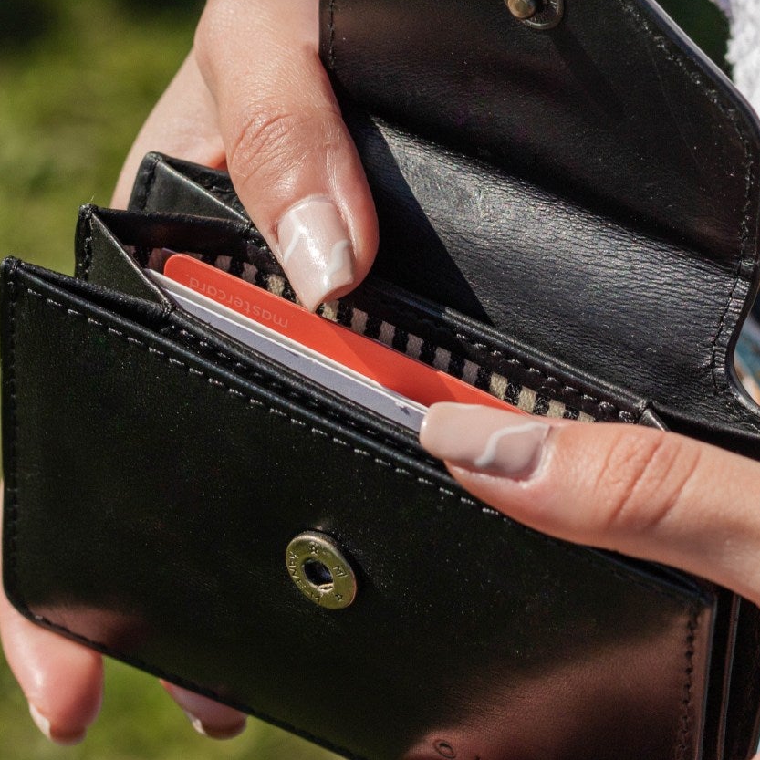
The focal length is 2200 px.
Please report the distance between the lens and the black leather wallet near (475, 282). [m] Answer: about 0.316 m
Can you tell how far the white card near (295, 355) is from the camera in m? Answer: about 0.308 m
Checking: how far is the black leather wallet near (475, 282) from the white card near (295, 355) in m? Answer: about 0.029 m
